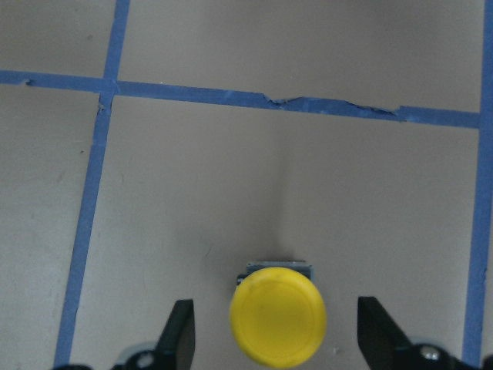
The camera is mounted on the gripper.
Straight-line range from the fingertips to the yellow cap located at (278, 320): 2 cm.
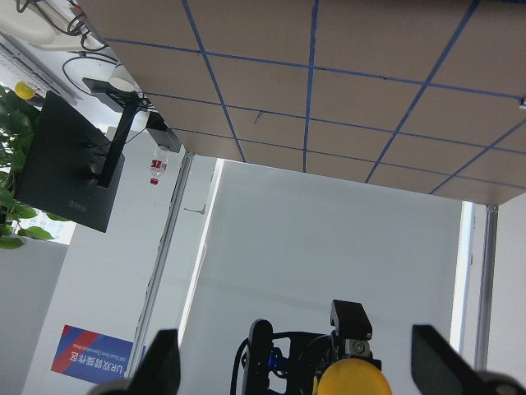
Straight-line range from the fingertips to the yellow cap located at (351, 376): 14 cm.
